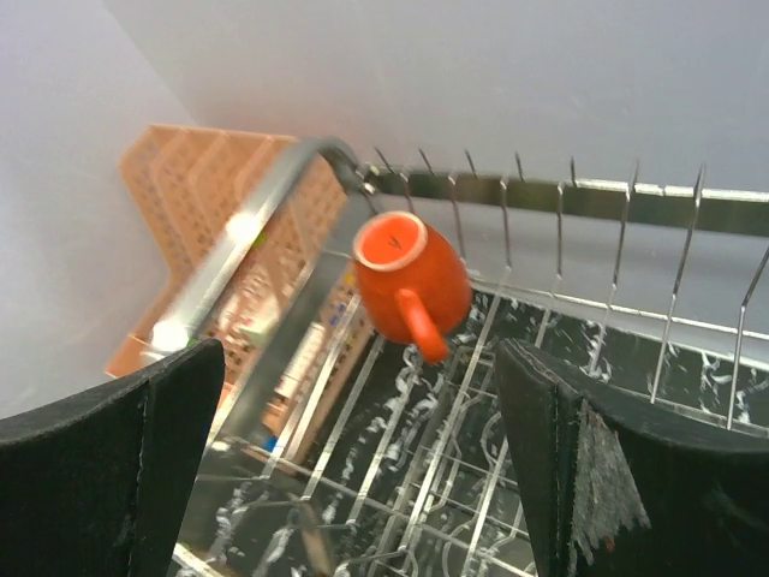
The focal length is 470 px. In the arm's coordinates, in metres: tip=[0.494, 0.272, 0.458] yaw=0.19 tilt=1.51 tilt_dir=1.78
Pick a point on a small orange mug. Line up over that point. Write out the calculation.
Small orange mug: pixel (415, 289)
Where the gripper would land: (508, 544)
Offset right in the picture ≈ 0.004 m
Offset up in the picture ≈ 0.067 m
Picture right, in the arm's axes = (cos(yaw), sin(yaw)) = (cos(0.19), sin(0.19)) = (0.982, 0.189)
Picture up, in the arm's axes = (-sin(yaw), cos(yaw)) = (-0.189, 0.982)
Move = offset right × picture right + offset up × picture up = 0.004 × (0.982, 0.189) + 0.067 × (-0.189, 0.982) = (-0.009, 0.067) m
Goal = tip + move = (0.494, 0.272) + (-0.009, 0.067) = (0.485, 0.339) m
Distance to move = √((-0.009)² + 0.067²) = 0.068 m
Lined up to begin with (within 0.02 m)? 0.068 ≥ 0.02, so no
